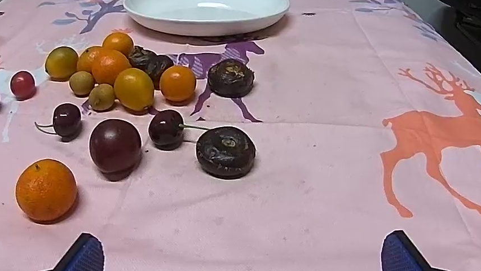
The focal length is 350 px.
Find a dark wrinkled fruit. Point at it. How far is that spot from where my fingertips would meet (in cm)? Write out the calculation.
Where the fingertips would meet: at (247, 233), depth: about 12.9 cm
Dark wrinkled fruit: at (225, 151), depth: about 24.7 cm
Forward = object depth - fingertip depth = 24.7 - 12.9 = 11.8 cm
Right of the fingertips: about -1.5 cm
Down from the fingertips: about -2.7 cm
Distance = sqrt(forward^2 + right^2 + down^2) = sqrt(11.8^2 + (-1.5)^2 + (-2.7)^2) = 12.2 cm
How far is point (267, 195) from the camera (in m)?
0.234
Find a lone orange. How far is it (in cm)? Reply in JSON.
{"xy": [45, 190], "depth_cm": 19.2}
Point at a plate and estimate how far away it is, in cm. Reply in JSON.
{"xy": [206, 7], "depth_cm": 55.8}
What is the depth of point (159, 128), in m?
0.264
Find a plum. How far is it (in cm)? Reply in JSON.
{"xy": [115, 147], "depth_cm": 23.2}
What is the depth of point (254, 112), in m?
0.319
